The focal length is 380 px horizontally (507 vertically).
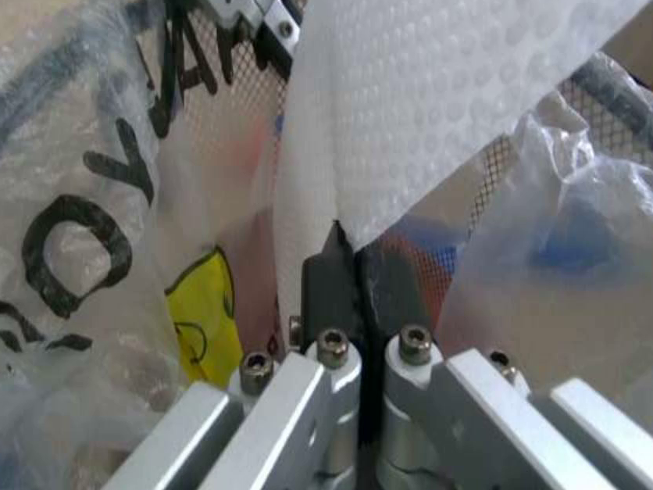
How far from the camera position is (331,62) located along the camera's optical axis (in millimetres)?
131

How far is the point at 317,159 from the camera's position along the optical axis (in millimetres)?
141

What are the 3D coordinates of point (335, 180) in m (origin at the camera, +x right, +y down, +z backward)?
(0.003, -0.016, -0.131)

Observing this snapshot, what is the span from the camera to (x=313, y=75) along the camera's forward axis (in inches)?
5.51

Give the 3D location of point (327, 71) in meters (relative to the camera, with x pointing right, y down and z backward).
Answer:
(0.001, -0.045, -0.133)

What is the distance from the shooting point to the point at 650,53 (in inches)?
58.37

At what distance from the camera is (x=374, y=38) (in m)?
0.114

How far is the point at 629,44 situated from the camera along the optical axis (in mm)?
1519

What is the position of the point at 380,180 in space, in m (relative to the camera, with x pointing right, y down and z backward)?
(0.016, -0.014, -0.115)

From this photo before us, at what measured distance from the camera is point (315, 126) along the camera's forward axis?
0.142 meters

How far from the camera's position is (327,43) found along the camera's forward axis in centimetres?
13.2

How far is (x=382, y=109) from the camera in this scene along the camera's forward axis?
0.372 ft
